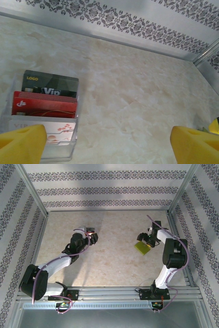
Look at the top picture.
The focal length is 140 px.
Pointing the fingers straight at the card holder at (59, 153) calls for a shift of 0.079m left and 0.126m down.
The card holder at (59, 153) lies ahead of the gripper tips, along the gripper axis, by 0.075m.
